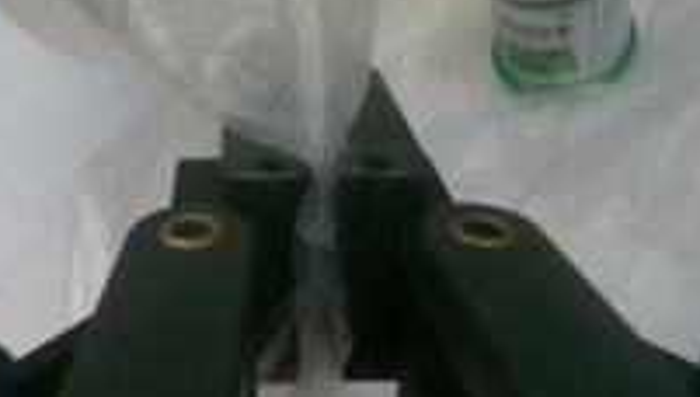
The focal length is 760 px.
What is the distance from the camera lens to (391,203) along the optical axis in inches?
3.61

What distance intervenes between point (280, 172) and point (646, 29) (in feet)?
0.537

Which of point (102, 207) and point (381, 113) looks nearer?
point (381, 113)

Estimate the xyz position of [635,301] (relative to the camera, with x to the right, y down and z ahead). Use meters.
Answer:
(0.065, 0.024, 0.186)

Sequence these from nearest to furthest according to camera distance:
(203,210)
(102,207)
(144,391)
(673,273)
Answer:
(144,391)
(203,210)
(673,273)
(102,207)

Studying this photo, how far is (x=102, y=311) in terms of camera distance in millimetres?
66

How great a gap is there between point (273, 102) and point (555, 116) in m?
0.129

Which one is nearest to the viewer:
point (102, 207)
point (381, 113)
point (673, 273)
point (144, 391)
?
point (144, 391)

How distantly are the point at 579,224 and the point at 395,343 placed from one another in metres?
0.116

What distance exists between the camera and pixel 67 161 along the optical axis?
10.36 inches

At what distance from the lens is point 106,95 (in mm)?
275

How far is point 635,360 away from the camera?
0.213 feet

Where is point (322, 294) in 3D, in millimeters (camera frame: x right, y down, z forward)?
(-4, 12, 94)

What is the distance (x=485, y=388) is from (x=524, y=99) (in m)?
0.166

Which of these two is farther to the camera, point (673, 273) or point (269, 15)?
point (673, 273)

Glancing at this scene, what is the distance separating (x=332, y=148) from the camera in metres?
0.101

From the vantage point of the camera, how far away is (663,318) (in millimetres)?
183

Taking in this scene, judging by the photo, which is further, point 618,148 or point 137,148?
point 137,148

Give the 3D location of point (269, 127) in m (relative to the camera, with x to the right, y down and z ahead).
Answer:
(-0.011, -0.010, 0.104)

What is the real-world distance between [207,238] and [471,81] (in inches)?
6.43

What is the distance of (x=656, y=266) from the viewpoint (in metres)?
0.189

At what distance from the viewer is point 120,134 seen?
26.4cm
